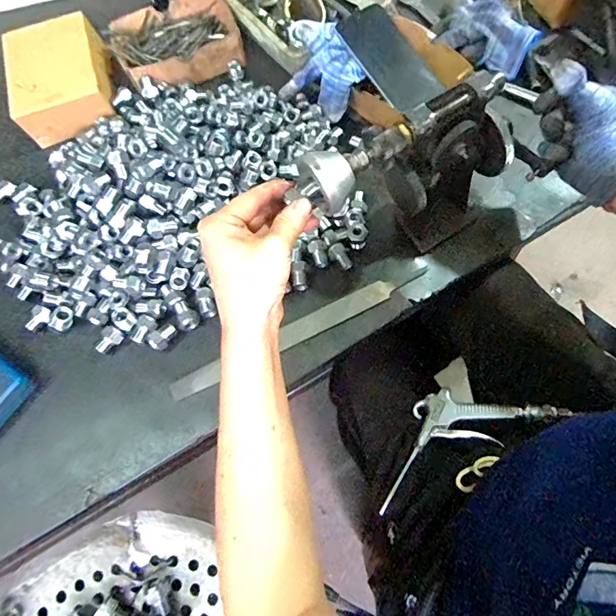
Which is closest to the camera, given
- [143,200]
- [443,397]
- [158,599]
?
[158,599]

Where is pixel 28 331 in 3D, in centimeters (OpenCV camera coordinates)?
(-30.5, 2.3, 49.9)

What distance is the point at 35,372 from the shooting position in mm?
477

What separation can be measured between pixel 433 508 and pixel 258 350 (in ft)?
1.08

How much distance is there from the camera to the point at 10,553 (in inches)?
17.15

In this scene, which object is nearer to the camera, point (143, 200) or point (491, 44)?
point (143, 200)

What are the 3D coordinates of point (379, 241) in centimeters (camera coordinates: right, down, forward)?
(8.6, -7.9, 49.4)

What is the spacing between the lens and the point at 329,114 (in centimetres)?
56.2

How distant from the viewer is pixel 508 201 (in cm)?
50.2

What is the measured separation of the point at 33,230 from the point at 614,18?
29.93 inches

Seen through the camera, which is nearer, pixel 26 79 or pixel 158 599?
pixel 158 599

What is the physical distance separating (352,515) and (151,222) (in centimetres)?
75.7

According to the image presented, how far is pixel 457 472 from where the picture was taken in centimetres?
49.8

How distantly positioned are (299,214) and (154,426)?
0.28 metres

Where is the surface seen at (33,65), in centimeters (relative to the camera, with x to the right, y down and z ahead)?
(-37.1, -33.3, 59.8)

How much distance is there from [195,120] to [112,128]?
0.380 ft

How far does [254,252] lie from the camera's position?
1.007ft

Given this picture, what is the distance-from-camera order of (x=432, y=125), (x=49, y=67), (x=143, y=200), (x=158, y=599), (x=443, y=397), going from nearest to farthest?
(x=432, y=125)
(x=158, y=599)
(x=143, y=200)
(x=443, y=397)
(x=49, y=67)

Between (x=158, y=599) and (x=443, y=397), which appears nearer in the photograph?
(x=158, y=599)

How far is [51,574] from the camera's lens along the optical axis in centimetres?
45.2

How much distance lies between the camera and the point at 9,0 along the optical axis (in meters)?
0.72

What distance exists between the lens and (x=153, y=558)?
451mm

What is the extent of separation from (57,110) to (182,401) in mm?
431
